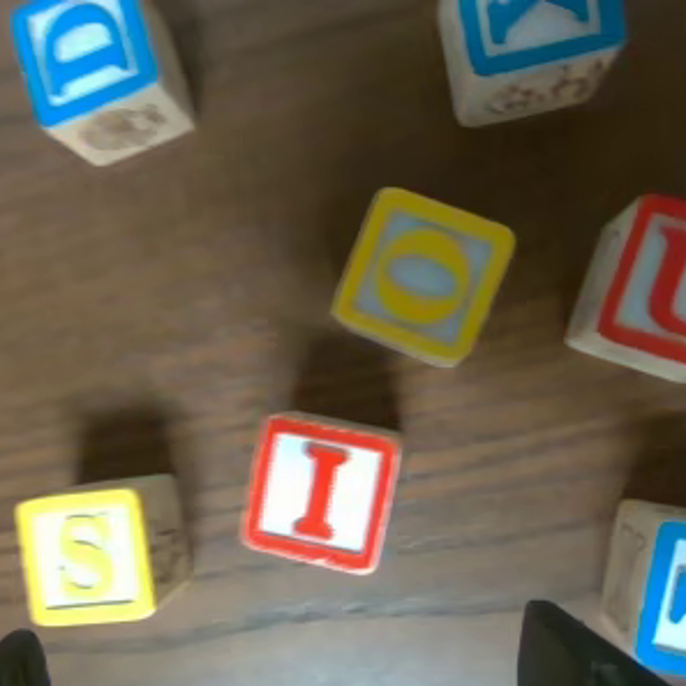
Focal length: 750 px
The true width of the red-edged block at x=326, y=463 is 3.0 centimetres.
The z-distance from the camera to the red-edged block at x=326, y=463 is 16.1 centimetres.
